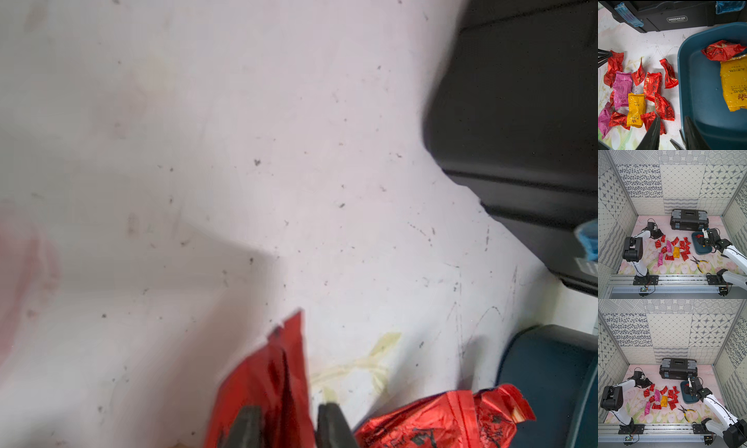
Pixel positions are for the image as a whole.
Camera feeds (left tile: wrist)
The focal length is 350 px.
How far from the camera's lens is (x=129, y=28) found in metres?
0.097

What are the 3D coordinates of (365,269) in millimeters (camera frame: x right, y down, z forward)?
(35, 22, 184)

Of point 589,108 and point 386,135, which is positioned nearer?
point 589,108

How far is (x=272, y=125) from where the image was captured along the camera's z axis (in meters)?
0.132

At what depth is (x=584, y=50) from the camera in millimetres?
141

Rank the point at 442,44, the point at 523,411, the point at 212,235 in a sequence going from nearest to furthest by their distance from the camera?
the point at 212,235, the point at 442,44, the point at 523,411

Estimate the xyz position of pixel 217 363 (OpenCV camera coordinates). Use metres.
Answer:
(-0.032, 0.052, 0.136)

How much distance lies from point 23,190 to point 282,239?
0.287 ft

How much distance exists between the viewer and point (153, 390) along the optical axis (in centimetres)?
12.1

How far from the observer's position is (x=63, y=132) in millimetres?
92

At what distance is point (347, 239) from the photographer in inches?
6.74

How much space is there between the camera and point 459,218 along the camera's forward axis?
23.8 centimetres

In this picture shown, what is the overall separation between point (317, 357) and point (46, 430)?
11.0 centimetres

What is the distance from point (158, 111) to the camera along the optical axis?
106 mm

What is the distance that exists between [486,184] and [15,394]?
218 mm

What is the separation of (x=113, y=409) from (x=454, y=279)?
221 millimetres

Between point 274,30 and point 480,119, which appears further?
point 480,119
